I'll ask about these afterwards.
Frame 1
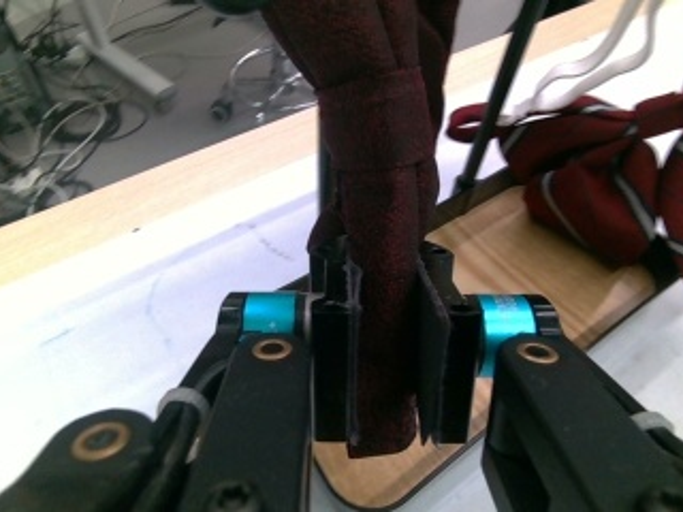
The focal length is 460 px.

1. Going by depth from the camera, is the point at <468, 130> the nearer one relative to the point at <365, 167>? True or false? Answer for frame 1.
false
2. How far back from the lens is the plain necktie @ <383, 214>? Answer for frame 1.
80 millimetres
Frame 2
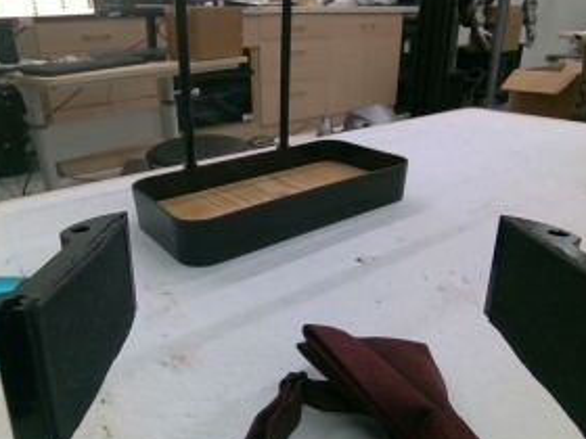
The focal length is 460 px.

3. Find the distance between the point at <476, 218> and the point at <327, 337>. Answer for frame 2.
212 millimetres
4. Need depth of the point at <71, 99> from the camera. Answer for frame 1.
1447 millimetres
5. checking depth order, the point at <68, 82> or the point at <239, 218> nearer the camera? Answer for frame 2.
the point at <239, 218>
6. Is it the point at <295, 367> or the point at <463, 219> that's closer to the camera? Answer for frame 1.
the point at <295, 367>
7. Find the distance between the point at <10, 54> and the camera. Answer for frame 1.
1231 millimetres
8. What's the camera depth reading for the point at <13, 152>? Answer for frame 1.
1285 millimetres
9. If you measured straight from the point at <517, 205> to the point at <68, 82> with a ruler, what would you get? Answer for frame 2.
1298 millimetres
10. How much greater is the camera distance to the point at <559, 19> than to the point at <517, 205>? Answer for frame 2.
3863 millimetres
